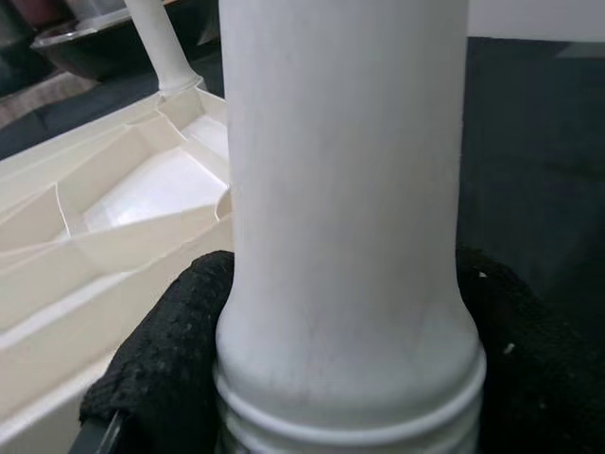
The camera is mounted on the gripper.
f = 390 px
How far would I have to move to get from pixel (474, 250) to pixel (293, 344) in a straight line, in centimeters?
Around 4.3 cm.
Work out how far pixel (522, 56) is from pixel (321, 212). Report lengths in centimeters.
Around 38.5 cm.
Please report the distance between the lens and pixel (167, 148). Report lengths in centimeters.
Around 32.9 cm.
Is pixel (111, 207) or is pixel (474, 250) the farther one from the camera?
Pixel (111, 207).
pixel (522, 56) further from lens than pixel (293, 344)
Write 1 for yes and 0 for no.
1
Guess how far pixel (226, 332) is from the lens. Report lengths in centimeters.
Around 6.5 cm.
